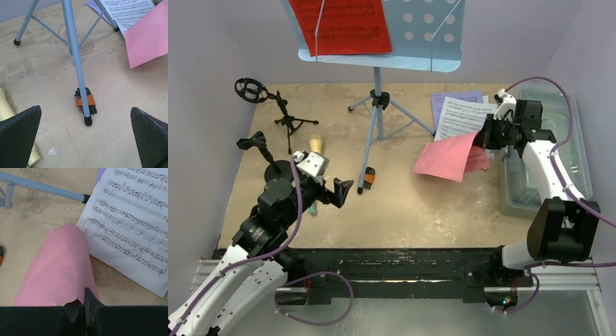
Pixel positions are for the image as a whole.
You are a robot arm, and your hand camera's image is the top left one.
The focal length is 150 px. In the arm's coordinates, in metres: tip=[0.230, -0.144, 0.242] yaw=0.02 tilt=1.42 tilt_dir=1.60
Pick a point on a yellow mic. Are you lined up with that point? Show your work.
Yellow mic: pixel (2, 105)
Where the gripper would land, going straight down: (89, 151)
Offset right in the picture: about -0.211 m
Offset up in the picture: about 0.094 m
Picture right, in the arm's axes = (cos(yaw), sin(yaw)) = (cos(0.02), sin(0.02)) = (1.000, 0.020)
Picture up, in the arm's axes = (-sin(yaw), cos(yaw)) = (-0.020, 1.000)
Move = offset right * picture right + offset up * picture up = -0.211 * (1.000, 0.020) + 0.094 * (-0.020, 1.000) = (-0.213, 0.090) m
New position = tip + move = (0.230, -0.144) + (-0.213, 0.090) = (0.017, -0.054) m
Length of the move = sqrt((-0.213)^2 + 0.090^2) = 0.231 m
Lined up (within 0.02 m)? 0.231 >= 0.02, so no
